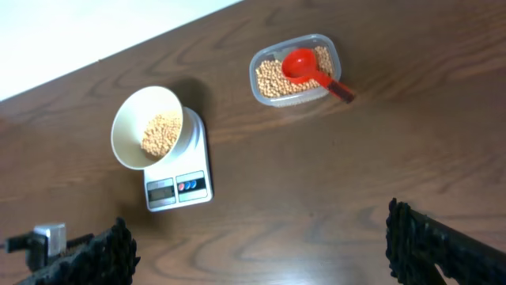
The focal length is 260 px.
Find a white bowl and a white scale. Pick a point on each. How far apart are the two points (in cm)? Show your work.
White bowl: at (153, 101), depth ≈ 54.6 cm
White scale: at (178, 187), depth ≈ 53.5 cm
Offset in the image plane ≈ 18.8 cm
Depth offset = 54.6 − 53.5 = 1.1 cm
Total distance = √(offset in the image plane² + depth offset²) = √(18.8² + 1.1²) = 18.8 cm
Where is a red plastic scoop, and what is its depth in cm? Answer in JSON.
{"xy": [299, 67], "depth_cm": 47.9}
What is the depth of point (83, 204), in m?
0.630
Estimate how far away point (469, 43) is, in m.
0.449
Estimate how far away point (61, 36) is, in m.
0.649
